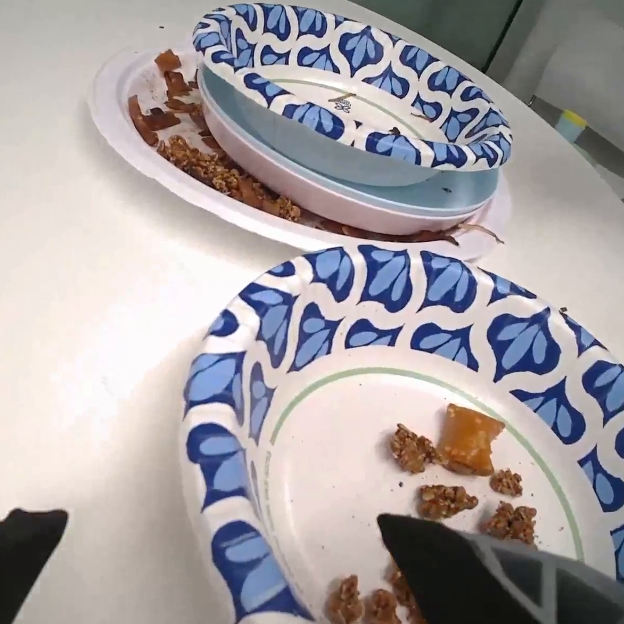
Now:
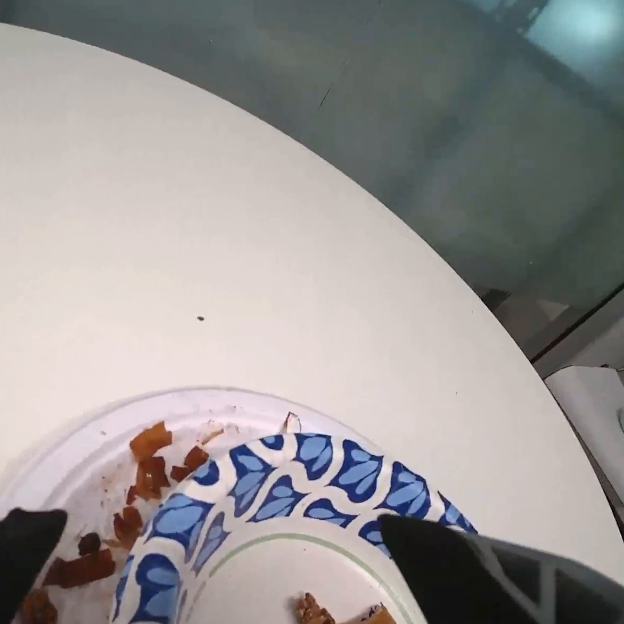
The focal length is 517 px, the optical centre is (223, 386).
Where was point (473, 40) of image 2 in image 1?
out of view
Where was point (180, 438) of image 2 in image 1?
[187, 64]
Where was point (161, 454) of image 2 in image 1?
[179, 72]
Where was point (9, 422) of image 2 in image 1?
[69, 79]
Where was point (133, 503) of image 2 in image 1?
[175, 98]
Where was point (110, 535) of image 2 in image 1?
[170, 110]
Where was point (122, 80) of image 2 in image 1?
out of view
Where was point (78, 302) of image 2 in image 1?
[73, 31]
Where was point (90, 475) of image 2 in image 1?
[141, 76]
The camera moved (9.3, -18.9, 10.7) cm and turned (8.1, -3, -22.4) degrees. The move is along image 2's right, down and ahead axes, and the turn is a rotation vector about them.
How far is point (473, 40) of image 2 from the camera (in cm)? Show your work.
Same point in image 1: out of view, so can't triangulate
Depth by eye ≈ 71.4 cm
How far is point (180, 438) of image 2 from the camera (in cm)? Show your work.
Same point in image 1: (187, 64)
Lens distortion: too large to triangulate
Depth by eye ≈ 26.1 cm
